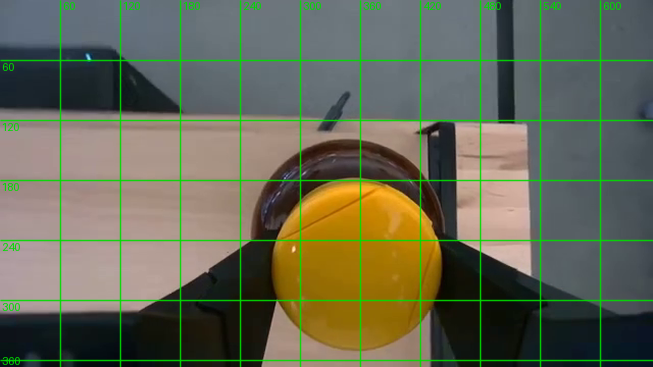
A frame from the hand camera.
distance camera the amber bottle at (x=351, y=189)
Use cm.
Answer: Estimated at 8.6 cm.
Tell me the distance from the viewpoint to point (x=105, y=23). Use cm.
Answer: I'd estimate 115.5 cm.
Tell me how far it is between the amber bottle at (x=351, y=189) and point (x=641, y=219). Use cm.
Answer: Looks like 181.4 cm.
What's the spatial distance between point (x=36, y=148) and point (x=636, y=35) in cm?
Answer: ~202.4 cm
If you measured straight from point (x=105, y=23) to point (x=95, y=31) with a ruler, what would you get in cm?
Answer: 4.8 cm or so.
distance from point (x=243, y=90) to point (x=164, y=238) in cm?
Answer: Just about 105.7 cm.
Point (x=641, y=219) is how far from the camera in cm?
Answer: Roughly 134.8 cm from the viewpoint.
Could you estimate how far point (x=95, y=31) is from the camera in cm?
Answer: It's roughly 115.0 cm from the lens.
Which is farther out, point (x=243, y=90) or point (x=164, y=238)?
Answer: Point (x=243, y=90) is more distant.
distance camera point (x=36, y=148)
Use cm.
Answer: Its depth is about 22.0 cm.
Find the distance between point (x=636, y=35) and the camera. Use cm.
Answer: Roughly 140.4 cm from the viewpoint.
